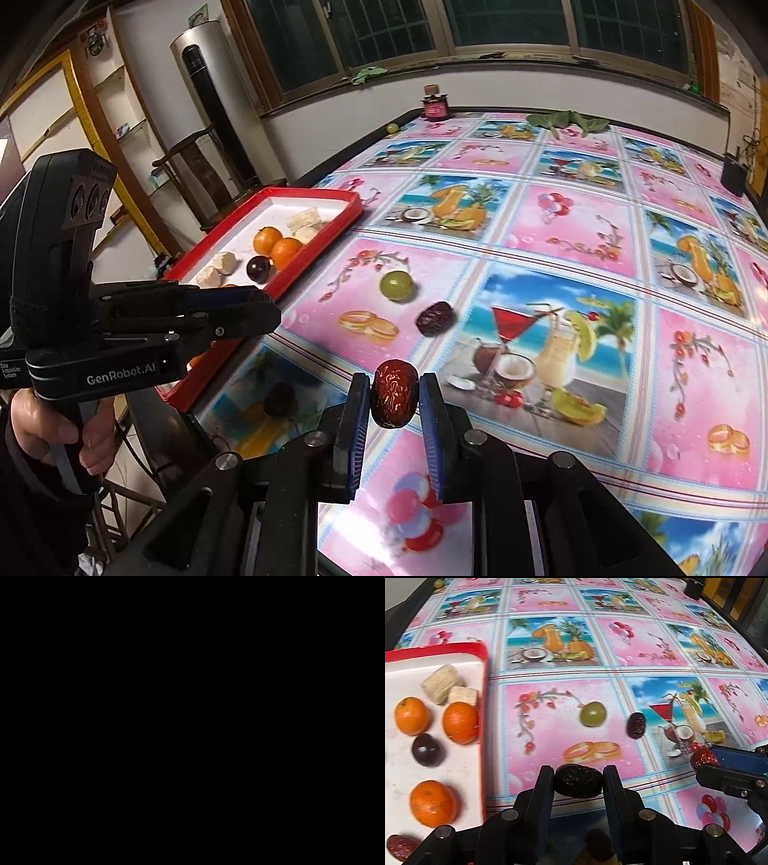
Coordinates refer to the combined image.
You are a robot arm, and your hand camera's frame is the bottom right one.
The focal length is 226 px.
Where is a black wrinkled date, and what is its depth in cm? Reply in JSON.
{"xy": [577, 781], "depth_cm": 11.3}
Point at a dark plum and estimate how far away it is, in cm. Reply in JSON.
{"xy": [425, 749], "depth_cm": 15.4}
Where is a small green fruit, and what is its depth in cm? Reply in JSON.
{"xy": [438, 583], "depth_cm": 40.4}
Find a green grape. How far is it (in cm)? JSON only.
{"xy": [592, 714], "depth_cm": 21.3}
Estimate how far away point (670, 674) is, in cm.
29.8
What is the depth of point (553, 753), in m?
0.20
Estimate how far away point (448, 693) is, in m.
0.21
